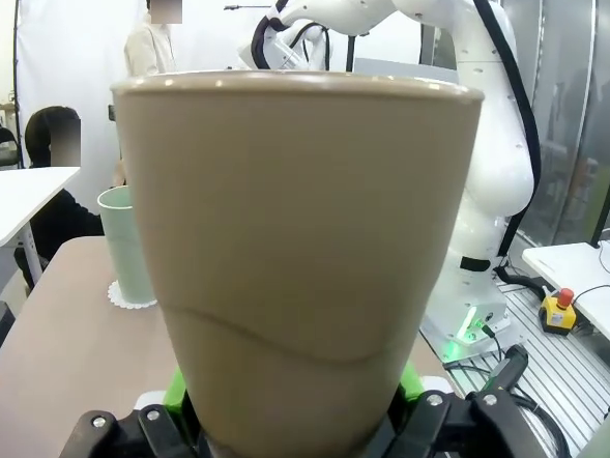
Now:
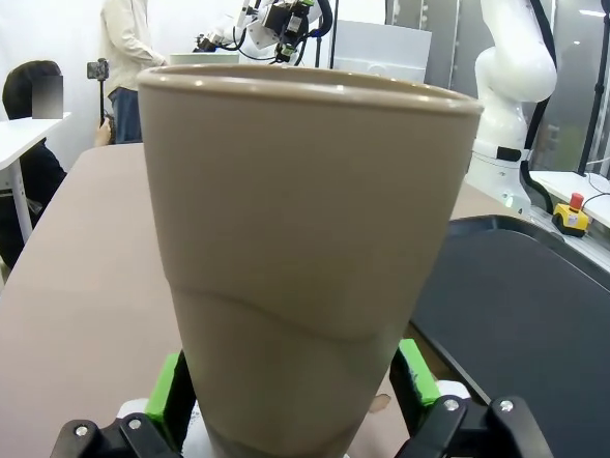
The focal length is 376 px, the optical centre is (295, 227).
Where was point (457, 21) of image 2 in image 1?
hidden
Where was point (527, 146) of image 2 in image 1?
[502, 252]
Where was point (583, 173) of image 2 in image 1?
[597, 244]
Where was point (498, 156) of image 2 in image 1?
[462, 266]
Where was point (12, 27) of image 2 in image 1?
[42, 57]
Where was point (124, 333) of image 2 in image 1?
out of view
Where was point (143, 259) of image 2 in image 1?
[59, 400]
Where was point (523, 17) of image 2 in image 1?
[502, 112]
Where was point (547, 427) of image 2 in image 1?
out of view
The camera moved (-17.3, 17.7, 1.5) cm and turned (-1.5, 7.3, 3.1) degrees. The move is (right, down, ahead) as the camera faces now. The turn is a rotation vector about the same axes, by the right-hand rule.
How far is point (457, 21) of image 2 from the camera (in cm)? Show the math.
In image 1: hidden, so can't triangulate
Estimated depth ≈ 318.1 cm
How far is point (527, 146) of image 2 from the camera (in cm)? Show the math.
In image 1: (502, 252)
Lens distortion: too large to triangulate
Estimated depth ≈ 66.3 cm
